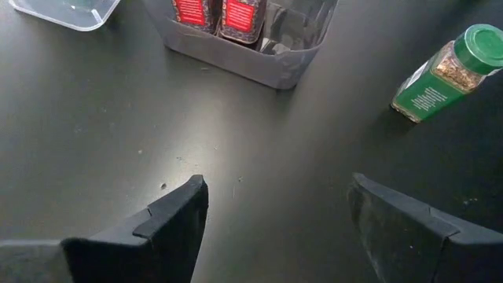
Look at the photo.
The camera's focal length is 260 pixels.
Operator: Which side, left or right, should the arm veer to avoid clipping the green-lidded jar at column 467, row 60? Format: JSON
Robot: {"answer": "left"}
Operator: Sliding the camera sideways to get the green lid at column 479, row 43 out of the shot quickest, which way should it move, left or right? Format: JSON
Robot: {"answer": "left"}
